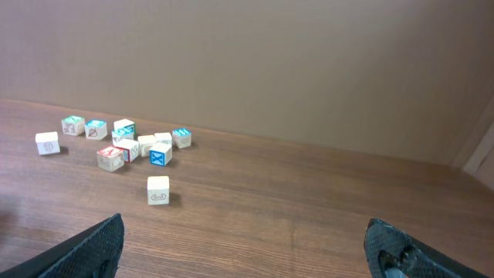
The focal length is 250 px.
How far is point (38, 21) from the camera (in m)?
0.563
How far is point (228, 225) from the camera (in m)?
0.351
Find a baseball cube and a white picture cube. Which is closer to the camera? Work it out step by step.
Baseball cube: pixel (96, 131), depth ≈ 50.6 cm
White picture cube: pixel (47, 139), depth ≈ 43.5 cm
Comparison: 43.5 < 50.6
Answer: white picture cube
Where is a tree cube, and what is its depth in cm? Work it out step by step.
Location: (110, 154)
Opposite edges: (110, 146), (110, 171)
Size in pixels = 171 − 146 = 25 px
Actual size ≈ 4.3 cm
Distance from the camera = focal length × actual size ÷ size in pixels = 250 × 4.3 ÷ 25 = 43.0 cm
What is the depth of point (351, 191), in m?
0.474
